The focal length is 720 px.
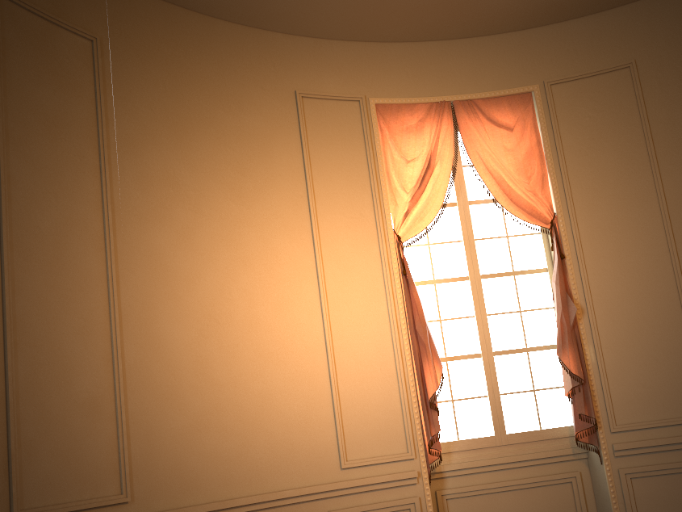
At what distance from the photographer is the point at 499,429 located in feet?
17.6

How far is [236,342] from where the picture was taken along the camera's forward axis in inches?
184

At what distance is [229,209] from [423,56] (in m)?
2.19

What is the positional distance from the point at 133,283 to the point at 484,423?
9.25ft

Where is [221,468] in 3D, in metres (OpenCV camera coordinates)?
(-0.74, 1.31, 4.34)

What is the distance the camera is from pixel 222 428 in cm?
443

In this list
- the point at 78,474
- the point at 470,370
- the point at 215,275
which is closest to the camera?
the point at 78,474

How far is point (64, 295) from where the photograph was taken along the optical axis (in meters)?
3.88

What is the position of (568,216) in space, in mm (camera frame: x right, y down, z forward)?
(1770, -302, 5586)

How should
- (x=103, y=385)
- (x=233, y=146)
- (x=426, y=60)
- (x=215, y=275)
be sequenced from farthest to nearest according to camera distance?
(x=426, y=60), (x=233, y=146), (x=215, y=275), (x=103, y=385)

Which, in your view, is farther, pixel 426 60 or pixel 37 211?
pixel 426 60

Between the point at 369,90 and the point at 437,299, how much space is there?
1.73m

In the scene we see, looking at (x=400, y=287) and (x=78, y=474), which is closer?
(x=78, y=474)

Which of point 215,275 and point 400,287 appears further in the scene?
point 400,287

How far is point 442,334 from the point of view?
5555 millimetres

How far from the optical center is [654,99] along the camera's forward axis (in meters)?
5.61

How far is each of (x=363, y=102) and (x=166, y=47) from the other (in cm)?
155

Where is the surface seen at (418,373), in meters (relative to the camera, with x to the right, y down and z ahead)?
(0.56, 0.85, 5.13)

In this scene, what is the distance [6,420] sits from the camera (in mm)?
3379

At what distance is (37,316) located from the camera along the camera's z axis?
370 centimetres

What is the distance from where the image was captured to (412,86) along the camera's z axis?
5873 mm

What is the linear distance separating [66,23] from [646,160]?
165 inches

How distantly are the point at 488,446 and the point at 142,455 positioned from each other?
2.63 meters
